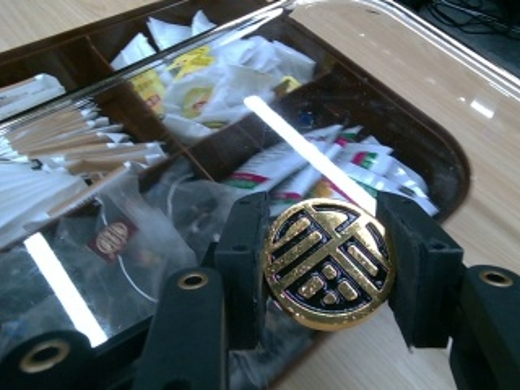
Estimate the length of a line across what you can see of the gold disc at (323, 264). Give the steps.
True span ≈ 3.0 cm
Endpoints: (268, 282), (387, 244)
Span in the image = √((387 - 268)² + (282 - 244)²) = 125 px
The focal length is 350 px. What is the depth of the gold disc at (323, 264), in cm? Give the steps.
Distance from the camera = focal length × true span / span in the image = 350 × 3.0 / 125 = 8.4 cm
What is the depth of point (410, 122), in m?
0.23
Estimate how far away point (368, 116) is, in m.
0.25
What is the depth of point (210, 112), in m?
0.23
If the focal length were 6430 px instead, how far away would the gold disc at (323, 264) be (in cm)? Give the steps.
Distance from the camera = focal length × true span / span in the image = 6430 × 3.0 / 125 = 154.3 cm
